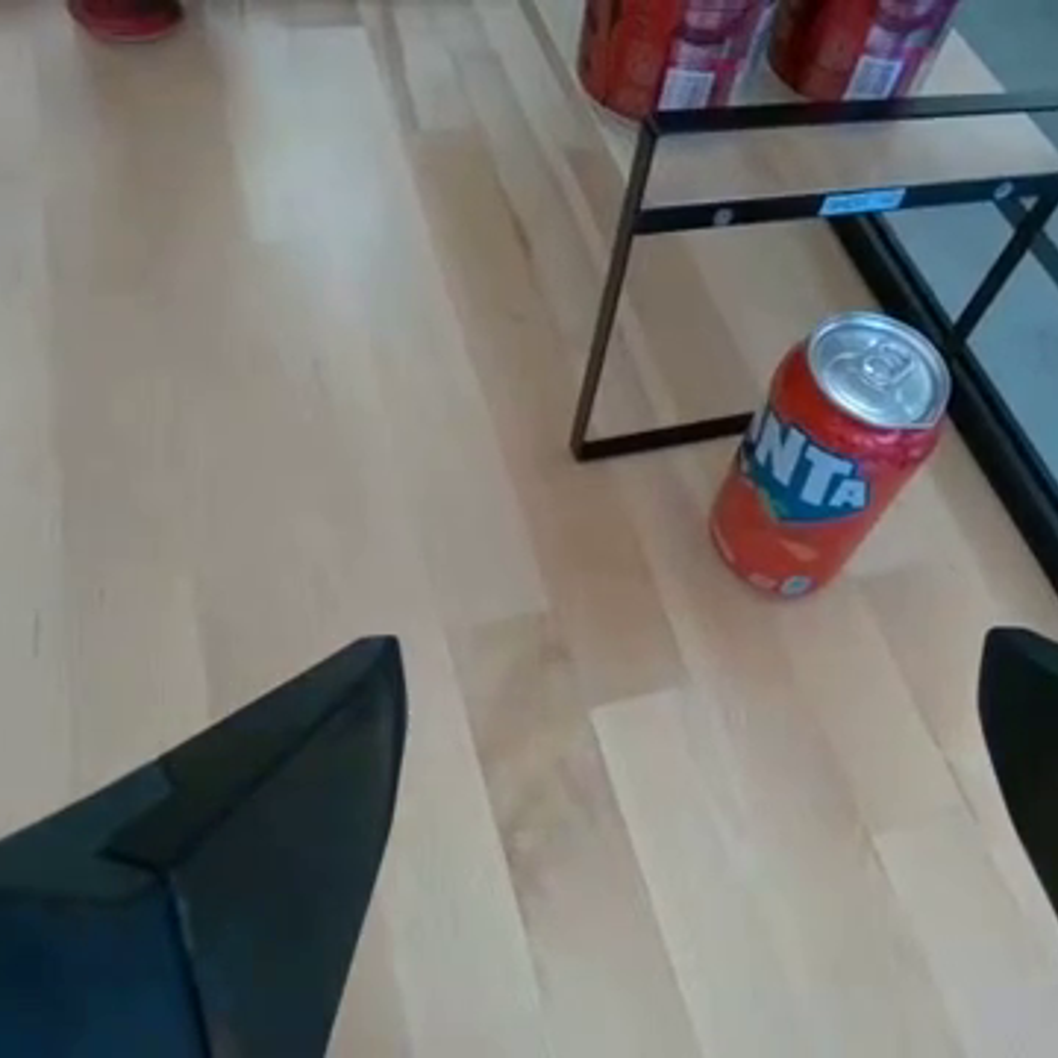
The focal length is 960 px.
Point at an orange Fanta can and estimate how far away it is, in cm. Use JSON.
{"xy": [833, 454], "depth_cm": 34.5}
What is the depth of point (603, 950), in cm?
34.0
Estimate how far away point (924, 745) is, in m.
0.405
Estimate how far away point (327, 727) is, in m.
0.081
